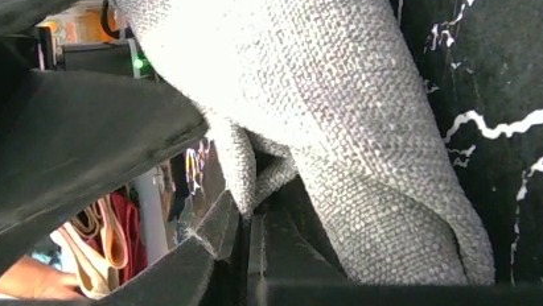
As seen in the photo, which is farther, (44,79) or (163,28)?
(44,79)

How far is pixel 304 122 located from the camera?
9.7 centimetres

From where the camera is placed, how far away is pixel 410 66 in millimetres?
97

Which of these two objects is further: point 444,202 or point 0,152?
point 0,152

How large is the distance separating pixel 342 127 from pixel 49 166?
3.79 inches

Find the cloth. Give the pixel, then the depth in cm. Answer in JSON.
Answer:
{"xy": [238, 168], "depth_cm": 11.7}

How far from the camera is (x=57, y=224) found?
0.156 m

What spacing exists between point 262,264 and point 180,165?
0.273m

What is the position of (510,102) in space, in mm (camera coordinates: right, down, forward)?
(34, -7, 82)

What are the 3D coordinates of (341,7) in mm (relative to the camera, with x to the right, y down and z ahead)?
(12, -25, 97)

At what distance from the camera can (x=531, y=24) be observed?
76mm

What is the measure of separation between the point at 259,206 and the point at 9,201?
74mm

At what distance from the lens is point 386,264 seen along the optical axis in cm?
9.2

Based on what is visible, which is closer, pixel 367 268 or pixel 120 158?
pixel 367 268

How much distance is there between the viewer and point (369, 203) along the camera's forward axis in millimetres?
93

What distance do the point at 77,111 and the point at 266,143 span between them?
7.4 cm

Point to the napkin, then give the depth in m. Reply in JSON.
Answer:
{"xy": [312, 49], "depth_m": 0.097}

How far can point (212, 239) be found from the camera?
0.346 feet

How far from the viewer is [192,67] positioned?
4.56 inches
